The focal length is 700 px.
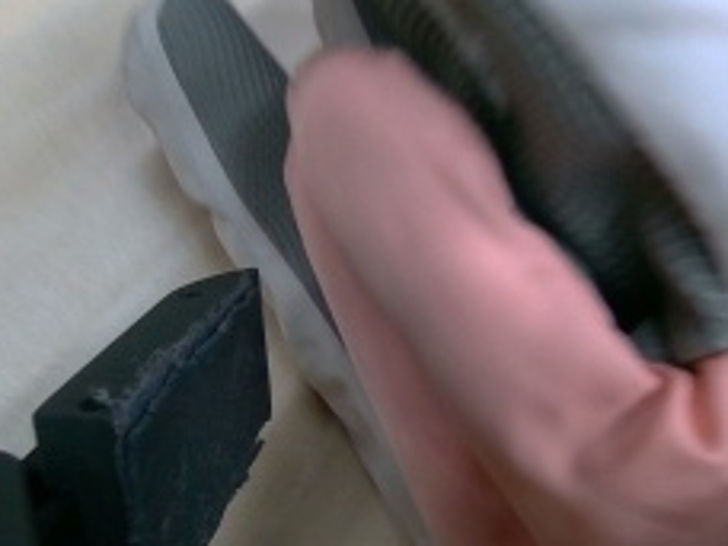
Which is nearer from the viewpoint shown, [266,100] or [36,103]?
[266,100]

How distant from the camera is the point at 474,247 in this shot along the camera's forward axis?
69 millimetres

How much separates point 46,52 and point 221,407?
9.9cm

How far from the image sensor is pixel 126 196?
0.460 feet

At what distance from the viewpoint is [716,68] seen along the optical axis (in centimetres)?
6.8

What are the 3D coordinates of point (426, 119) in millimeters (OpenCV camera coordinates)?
(7, -16, 72)

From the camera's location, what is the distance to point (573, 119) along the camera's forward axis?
0.066 m

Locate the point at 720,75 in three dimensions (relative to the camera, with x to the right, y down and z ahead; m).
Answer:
(0.038, -0.021, 0.069)

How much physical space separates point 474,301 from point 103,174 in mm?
96

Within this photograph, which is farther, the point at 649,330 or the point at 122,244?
the point at 122,244

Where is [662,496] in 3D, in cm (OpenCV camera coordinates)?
(2.9, 2.2, 6.5)

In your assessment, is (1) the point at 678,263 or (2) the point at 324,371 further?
(2) the point at 324,371

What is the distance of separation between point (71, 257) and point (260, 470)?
51 mm

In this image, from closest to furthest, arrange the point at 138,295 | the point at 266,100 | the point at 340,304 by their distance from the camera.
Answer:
the point at 340,304 < the point at 266,100 < the point at 138,295

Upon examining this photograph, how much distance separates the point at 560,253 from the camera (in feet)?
0.233

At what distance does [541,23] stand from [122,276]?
0.096 m

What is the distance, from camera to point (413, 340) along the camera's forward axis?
76 millimetres

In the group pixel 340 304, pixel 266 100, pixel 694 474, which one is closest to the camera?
pixel 694 474

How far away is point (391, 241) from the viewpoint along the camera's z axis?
0.073 m

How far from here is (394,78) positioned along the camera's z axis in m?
0.074

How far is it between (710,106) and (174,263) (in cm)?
10.0

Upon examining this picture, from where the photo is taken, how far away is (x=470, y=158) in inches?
2.81

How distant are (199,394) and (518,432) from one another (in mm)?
35
